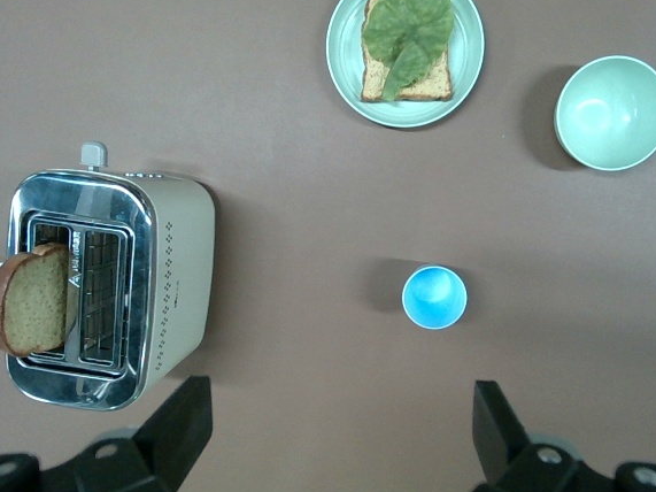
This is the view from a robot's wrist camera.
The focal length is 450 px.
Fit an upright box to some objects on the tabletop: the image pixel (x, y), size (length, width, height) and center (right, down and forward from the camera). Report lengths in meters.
- blue cup: [433, 297], [0.079, 0.069, 0.063], [0.138, 0.064, 0.578] m

